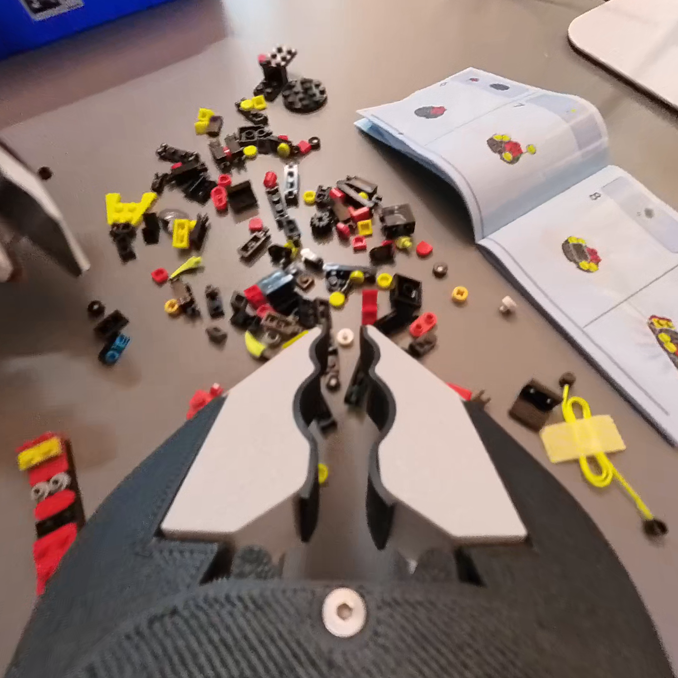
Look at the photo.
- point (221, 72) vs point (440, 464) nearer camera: Point (440, 464).
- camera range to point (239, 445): 8.0 centimeters.
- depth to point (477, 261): 20.6 centimeters.
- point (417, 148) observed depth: 21.8 centimeters.
